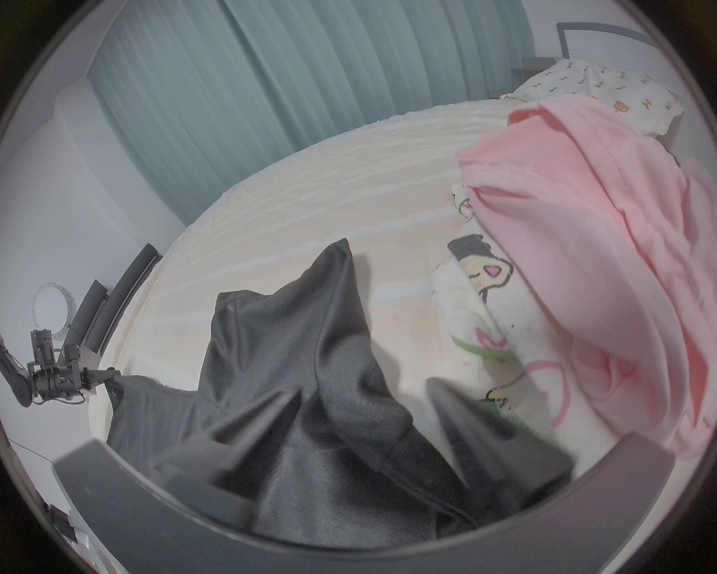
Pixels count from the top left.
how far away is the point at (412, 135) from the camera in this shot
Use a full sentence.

From the look of it, the point at (412, 135) is 0.365 m from the camera.

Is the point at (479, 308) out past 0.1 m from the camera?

nope

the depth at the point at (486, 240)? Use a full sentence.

Relative to the camera, the point at (486, 240) sits at a depth of 0.082 m.

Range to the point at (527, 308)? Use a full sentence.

Looking through the camera, the point at (527, 308) is about 0.053 m away.

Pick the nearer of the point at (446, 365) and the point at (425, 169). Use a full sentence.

When the point at (446, 365) and the point at (425, 169) are compared by distance to the camera, the closer is the point at (446, 365).

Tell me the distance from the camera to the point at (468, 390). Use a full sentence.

The camera is separated from the point at (468, 390) by 0.076 m.

